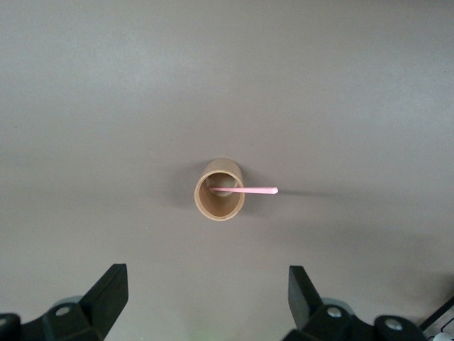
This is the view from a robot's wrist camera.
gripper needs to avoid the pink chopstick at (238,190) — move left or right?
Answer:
Left
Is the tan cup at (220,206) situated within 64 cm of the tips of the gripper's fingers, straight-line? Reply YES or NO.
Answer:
YES
